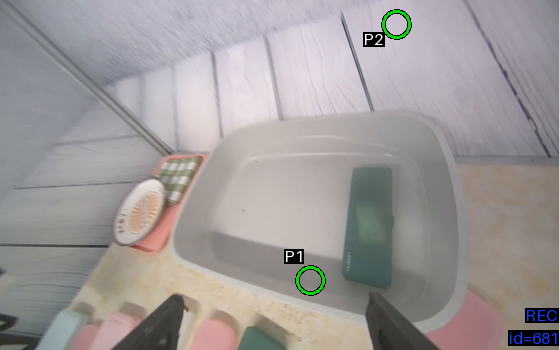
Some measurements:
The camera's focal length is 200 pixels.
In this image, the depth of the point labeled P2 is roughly 28.1 cm.
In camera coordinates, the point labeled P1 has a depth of 32.0 cm.
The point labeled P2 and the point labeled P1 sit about 38.2 cm from each other.
